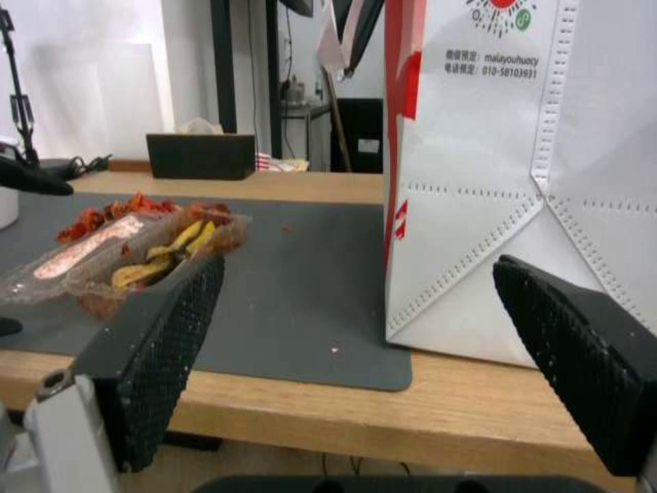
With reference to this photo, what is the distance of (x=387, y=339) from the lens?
0.267m

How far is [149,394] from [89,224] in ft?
1.491

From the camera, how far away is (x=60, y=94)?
2.877 feet

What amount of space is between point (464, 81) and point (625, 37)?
0.271 feet

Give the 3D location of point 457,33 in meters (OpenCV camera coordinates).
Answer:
(0.076, -0.095, 0.195)

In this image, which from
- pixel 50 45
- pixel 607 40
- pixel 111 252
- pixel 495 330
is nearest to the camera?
pixel 607 40

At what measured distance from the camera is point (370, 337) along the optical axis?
0.290 m

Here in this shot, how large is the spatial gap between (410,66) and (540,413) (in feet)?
0.630

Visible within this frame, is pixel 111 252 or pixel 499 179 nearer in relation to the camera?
pixel 499 179

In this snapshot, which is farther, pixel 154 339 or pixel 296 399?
pixel 296 399

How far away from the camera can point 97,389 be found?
0.069m

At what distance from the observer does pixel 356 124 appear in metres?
2.866

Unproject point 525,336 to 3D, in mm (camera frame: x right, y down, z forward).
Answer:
(63, 22, 106)

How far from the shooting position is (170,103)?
0.854 meters

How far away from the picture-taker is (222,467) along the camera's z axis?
111.2 cm

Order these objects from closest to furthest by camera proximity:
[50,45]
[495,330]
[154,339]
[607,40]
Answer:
1. [154,339]
2. [607,40]
3. [495,330]
4. [50,45]

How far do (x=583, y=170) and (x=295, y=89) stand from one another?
195.2 cm

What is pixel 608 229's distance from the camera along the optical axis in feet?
0.668

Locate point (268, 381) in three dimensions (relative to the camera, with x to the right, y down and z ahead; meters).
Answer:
(-0.046, 0.076, 0.249)

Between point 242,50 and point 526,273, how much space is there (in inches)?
47.03

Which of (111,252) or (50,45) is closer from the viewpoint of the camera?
(111,252)

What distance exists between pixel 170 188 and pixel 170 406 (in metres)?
0.687

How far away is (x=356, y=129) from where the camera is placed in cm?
288.0
